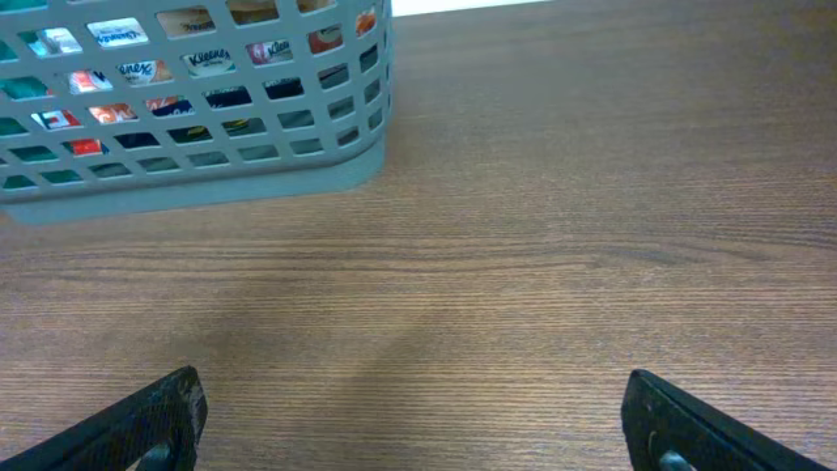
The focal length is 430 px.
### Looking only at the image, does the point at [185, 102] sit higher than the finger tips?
Yes.

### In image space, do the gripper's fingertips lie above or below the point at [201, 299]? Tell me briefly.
The gripper's fingertips appear below the point at [201, 299] in the image.

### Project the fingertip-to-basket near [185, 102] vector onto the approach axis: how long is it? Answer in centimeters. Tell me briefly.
19.7 centimetres ahead.

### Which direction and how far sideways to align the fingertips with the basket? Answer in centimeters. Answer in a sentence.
That's 14.3 centimetres left.

